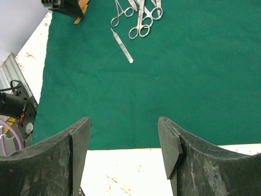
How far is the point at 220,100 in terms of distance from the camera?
25.3 centimetres

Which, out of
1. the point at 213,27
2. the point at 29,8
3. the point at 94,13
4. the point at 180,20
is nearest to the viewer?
the point at 213,27

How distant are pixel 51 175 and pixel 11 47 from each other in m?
0.747

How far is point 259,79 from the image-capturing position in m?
0.237

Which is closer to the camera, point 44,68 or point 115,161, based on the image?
point 115,161

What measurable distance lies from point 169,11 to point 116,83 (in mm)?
186

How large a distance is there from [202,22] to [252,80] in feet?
0.449

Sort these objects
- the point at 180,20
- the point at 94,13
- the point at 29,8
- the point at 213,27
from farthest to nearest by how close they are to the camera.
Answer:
the point at 29,8 → the point at 94,13 → the point at 180,20 → the point at 213,27

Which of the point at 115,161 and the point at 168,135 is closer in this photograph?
the point at 168,135

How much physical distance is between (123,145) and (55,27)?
450 mm

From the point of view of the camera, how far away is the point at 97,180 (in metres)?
0.318

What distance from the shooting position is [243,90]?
242 millimetres

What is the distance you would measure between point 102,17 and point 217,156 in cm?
45.9

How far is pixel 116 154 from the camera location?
31.5 cm

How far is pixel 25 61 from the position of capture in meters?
0.583

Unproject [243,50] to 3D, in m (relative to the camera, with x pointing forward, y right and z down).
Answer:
(0.257, 0.177, -0.074)

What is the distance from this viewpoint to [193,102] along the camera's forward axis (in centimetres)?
27.1

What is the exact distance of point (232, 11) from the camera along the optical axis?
28.2cm

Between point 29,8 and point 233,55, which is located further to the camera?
point 29,8

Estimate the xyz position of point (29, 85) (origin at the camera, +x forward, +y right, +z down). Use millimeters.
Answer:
(527, -319, -39)

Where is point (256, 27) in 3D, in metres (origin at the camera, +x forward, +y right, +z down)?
(0.257, 0.197, -0.109)

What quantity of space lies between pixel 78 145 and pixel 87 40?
39.0 cm

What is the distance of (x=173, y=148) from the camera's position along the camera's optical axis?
0.098 metres
